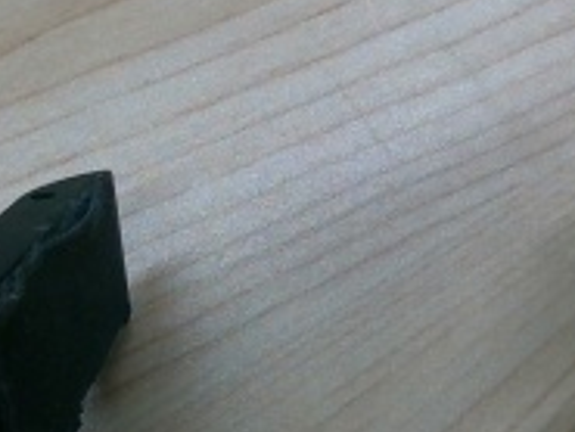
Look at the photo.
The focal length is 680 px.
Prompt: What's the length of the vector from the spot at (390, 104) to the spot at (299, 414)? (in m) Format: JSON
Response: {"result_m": 0.055}

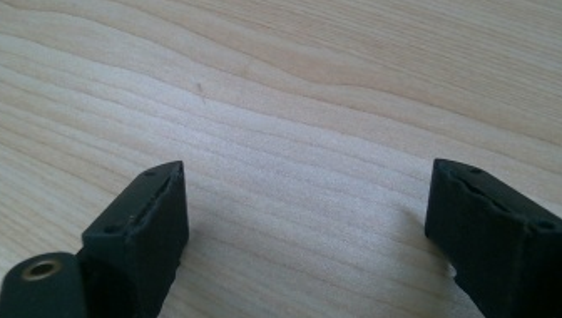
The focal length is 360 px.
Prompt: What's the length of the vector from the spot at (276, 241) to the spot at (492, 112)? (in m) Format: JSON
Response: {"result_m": 0.092}

